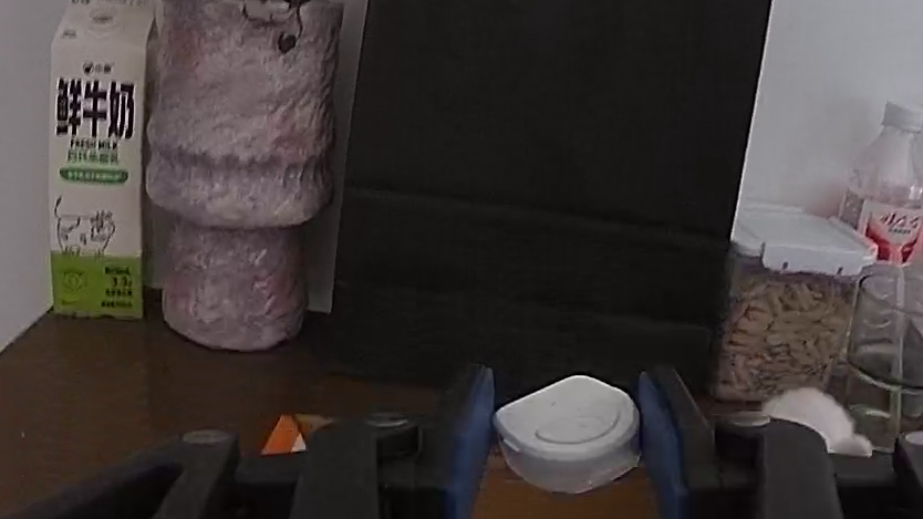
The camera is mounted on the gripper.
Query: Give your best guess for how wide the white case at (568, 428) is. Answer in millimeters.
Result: approximately 23 millimeters
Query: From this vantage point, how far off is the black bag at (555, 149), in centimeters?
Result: approximately 52.2 centimeters
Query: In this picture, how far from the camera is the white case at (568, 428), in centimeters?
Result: approximately 12.6 centimeters
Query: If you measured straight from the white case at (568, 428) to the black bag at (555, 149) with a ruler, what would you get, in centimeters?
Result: approximately 40.1 centimeters
